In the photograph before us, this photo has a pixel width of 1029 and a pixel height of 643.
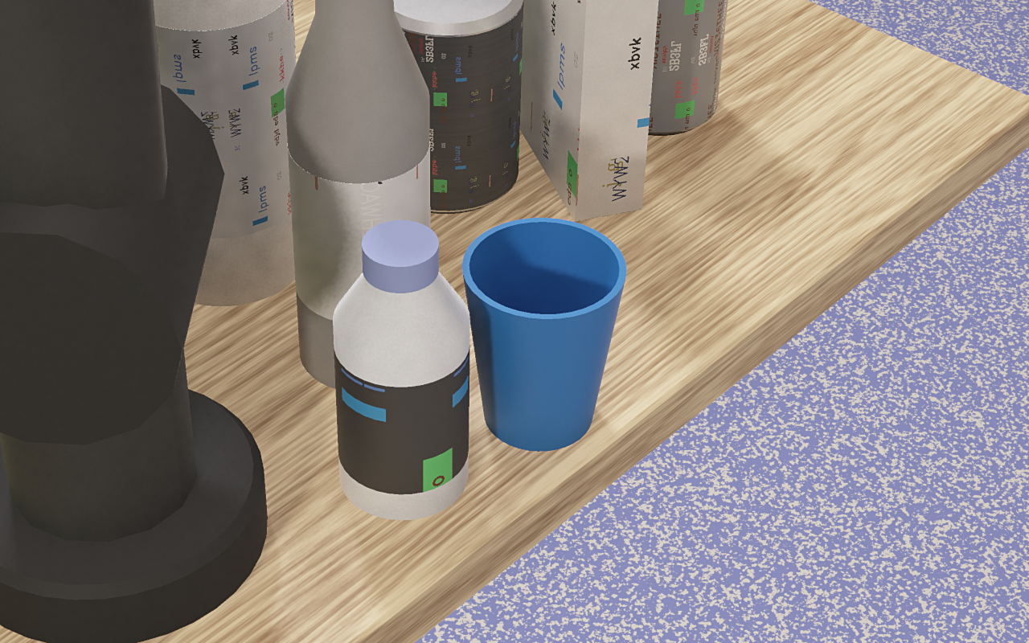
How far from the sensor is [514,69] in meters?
0.980

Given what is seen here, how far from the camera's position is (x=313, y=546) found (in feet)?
2.742

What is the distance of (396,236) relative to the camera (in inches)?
31.26

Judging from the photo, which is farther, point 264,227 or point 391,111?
point 264,227

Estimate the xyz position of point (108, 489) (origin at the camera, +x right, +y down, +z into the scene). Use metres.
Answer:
(-0.154, 0.064, 0.771)

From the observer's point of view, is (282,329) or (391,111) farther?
(282,329)

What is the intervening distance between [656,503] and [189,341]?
128.7 cm

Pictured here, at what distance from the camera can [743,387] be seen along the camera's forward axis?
2321mm

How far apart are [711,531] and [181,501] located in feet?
4.566

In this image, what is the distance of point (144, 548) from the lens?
785mm

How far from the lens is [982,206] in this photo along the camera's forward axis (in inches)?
102.55

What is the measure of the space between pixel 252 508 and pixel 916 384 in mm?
1627

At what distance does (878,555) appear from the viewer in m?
2.121

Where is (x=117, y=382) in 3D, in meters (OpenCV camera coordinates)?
(-0.139, 0.021, 0.713)

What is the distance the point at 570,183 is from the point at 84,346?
35.9cm

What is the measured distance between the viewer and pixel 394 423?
0.814 meters

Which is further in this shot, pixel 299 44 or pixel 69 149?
pixel 299 44
